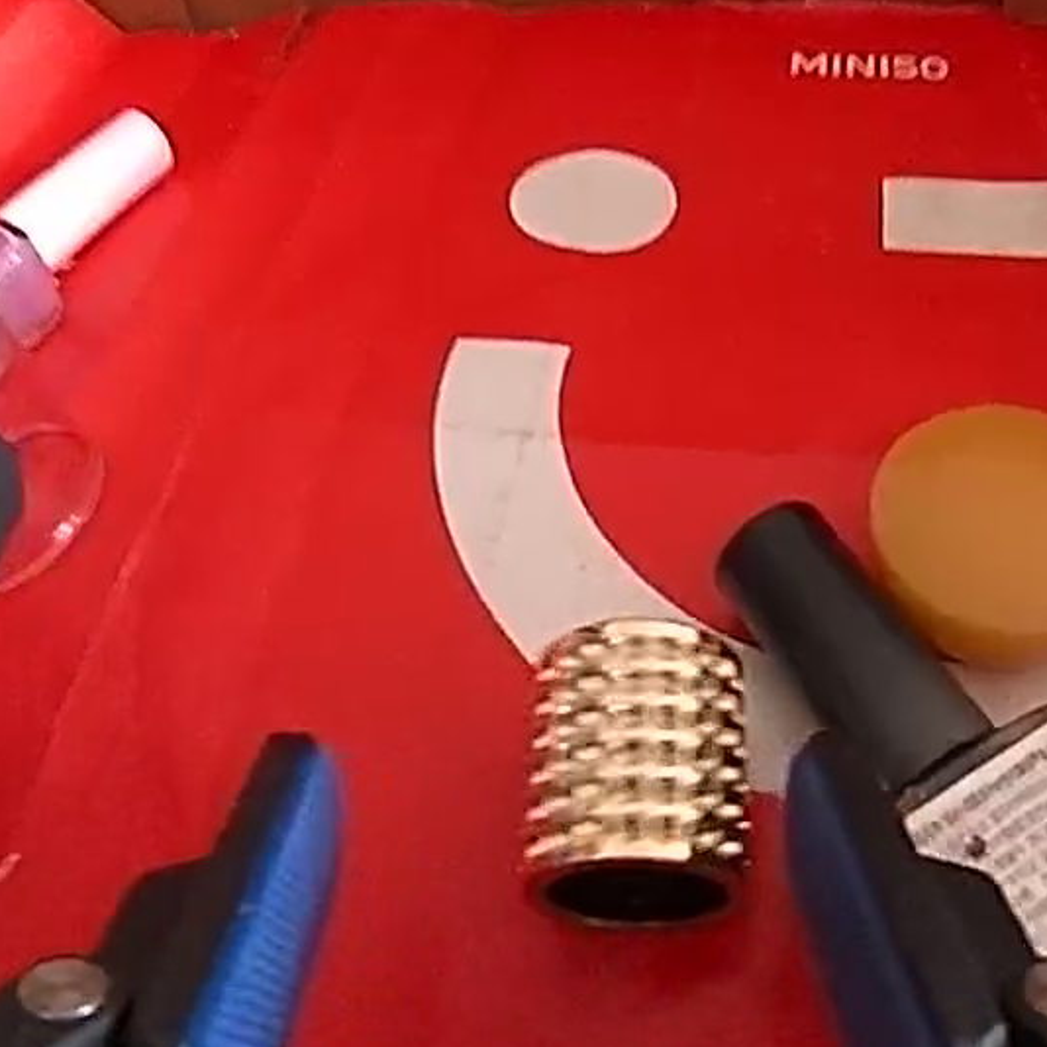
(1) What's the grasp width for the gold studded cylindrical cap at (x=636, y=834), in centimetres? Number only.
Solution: 2.4
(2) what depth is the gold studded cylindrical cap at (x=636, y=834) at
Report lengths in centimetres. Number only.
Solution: 12.1
